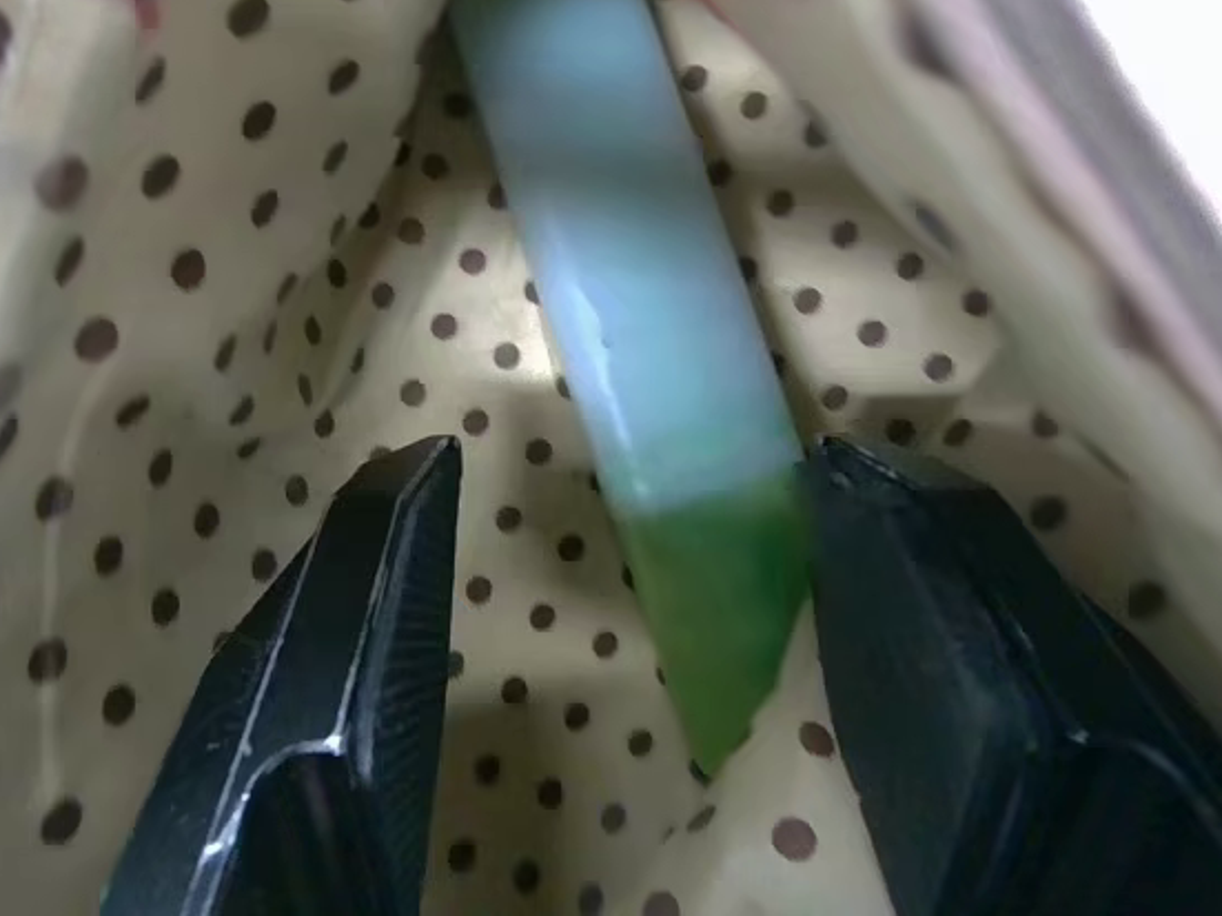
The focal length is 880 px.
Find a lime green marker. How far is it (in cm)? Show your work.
Pixel: (615, 298)
Edges: (561, 363), (751, 300)
Size in pixels = √((751 − 561)² + (363 − 300)²) = 200 px
Physical size ≈ 2.4 cm
Distance = focal length × physical size / size in pixels = 880 × 2.4 / 200 = 10.6 cm
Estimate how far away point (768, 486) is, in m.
0.106
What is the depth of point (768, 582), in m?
0.105
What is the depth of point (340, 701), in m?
0.061
